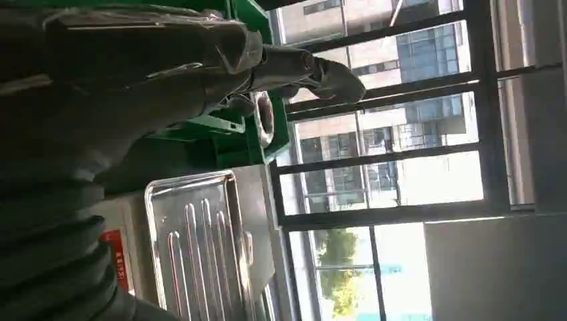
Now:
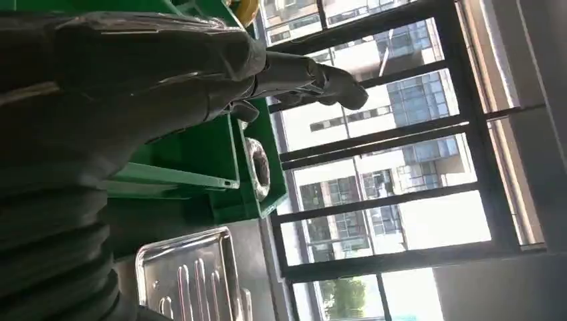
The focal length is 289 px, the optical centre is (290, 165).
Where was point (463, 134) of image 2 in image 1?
[471, 93]
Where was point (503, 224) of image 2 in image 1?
[497, 185]
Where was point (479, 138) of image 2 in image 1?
[486, 97]
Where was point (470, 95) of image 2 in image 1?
[484, 52]
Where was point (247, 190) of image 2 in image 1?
[252, 136]
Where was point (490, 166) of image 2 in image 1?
[493, 128]
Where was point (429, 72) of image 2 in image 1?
[443, 24]
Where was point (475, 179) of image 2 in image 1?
[475, 140]
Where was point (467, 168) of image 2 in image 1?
[469, 129]
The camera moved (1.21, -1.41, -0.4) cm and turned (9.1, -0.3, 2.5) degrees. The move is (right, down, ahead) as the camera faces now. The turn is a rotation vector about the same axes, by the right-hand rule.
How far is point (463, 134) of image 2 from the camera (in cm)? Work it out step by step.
Match in image 1: (471, 93)
Lens distortion: small
Corrected for the turn = (471, 93) rotated by (-9.1, 0.3, -2.5) degrees = (466, 133)
Shift in x = 466 − 463 = 3 px, too small to triangulate
Estimated depth ≈ 213.2 cm
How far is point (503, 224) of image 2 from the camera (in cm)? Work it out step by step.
Match in image 1: (497, 185)
Lens distortion: small
Corrected for the turn = (497, 185) rotated by (-9.1, 0.3, -2.5) degrees = (506, 223)
Shift in x = 506 − 503 = 3 px, too small to triangulate
Estimated depth ≈ 197.9 cm
